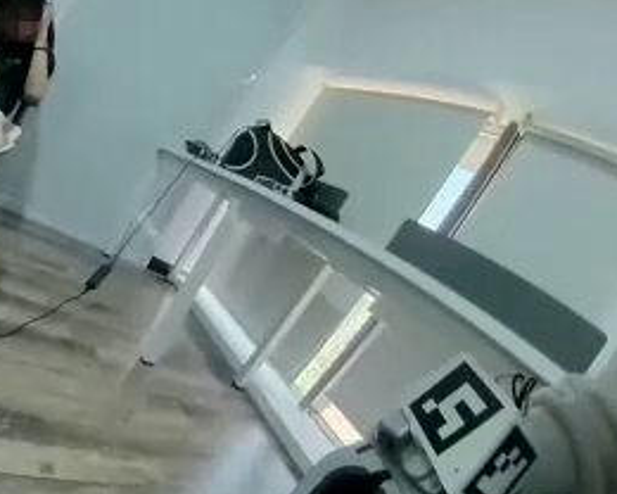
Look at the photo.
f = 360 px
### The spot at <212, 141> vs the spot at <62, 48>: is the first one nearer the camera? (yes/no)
no

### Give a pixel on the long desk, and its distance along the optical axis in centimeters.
<402, 300>, 68.7cm

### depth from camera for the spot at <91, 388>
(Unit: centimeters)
84.7cm

